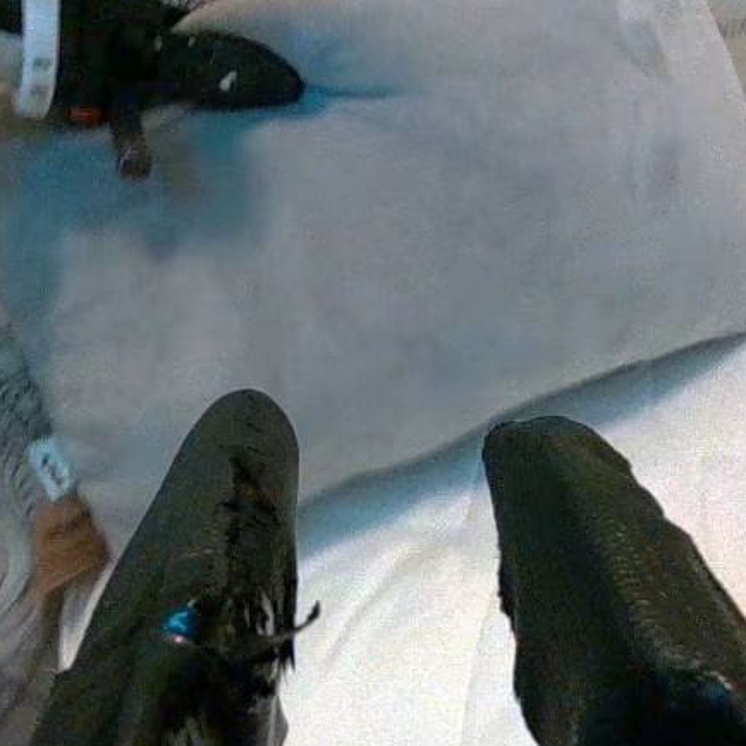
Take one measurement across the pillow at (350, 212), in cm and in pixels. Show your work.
Actual size ≈ 38.3 cm
Edges: (18, 329), (735, 77)
Size in pixels = sqrt((735 - 18)^2 + (329 - 77)^2) = 760 px
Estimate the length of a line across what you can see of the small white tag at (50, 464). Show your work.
Actual size ≈ 2.8 cm
Edges: (37, 441), (66, 493)
Size in pixels = sqrt((66 - 37)^2 + (493 - 441)^2) = 60 px
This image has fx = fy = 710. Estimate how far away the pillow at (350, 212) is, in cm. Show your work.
Distance = focal length * actual size / size in pixels = 710 * 38.3 / 760 = 35.8 cm
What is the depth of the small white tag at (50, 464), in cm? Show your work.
Distance = focal length * actual size / size in pixels = 710 * 2.8 / 60 = 33.1 cm
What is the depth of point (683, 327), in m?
0.384
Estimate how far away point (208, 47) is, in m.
0.286
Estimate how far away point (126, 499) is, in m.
0.334
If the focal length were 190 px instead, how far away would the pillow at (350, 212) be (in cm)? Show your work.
Distance = focal length * actual size / size in pixels = 190 * 38.3 / 760 = 9.6 cm
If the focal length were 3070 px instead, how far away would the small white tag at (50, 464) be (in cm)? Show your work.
Distance = focal length * actual size / size in pixels = 3070 * 2.8 / 60 = 143.3 cm
